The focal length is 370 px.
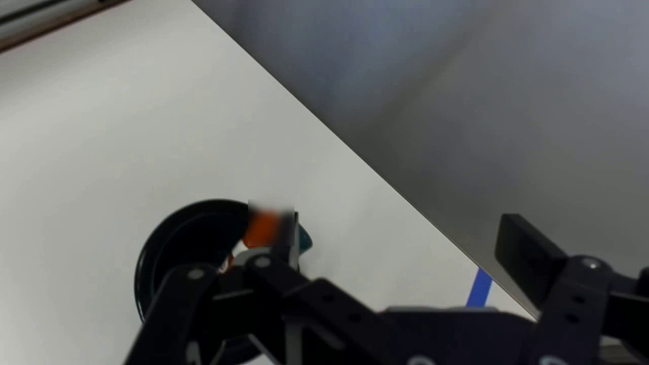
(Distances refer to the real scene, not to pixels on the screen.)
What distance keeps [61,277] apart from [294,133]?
24.8cm

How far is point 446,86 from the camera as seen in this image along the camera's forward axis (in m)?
0.974

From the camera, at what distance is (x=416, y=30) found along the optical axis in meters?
0.925

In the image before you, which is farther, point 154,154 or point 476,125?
point 476,125

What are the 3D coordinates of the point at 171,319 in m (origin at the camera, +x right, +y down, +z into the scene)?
(-0.038, 0.033, 0.090)

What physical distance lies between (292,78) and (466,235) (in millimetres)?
797

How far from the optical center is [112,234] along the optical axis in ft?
0.975

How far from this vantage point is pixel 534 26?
78.4 cm

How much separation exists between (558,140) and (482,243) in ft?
1.525

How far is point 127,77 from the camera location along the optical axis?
1.167ft

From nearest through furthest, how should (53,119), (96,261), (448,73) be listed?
(96,261) → (53,119) → (448,73)

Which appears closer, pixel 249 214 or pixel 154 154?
pixel 249 214

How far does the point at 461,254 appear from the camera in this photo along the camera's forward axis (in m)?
0.454

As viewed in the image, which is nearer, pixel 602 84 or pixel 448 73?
pixel 602 84

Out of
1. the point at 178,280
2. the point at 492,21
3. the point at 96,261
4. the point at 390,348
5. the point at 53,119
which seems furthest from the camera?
the point at 492,21

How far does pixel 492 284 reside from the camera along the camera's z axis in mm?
455

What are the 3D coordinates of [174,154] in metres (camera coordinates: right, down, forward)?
(-0.141, -0.028, 0.346)

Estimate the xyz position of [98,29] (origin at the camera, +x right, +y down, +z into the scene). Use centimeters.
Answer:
(-22.2, -15.1, 36.3)

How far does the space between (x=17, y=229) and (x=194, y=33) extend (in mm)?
256

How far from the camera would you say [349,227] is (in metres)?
0.398

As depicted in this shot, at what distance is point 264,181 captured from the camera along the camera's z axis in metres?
0.376

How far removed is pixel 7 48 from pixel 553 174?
1086mm

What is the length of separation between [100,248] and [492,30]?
865 mm
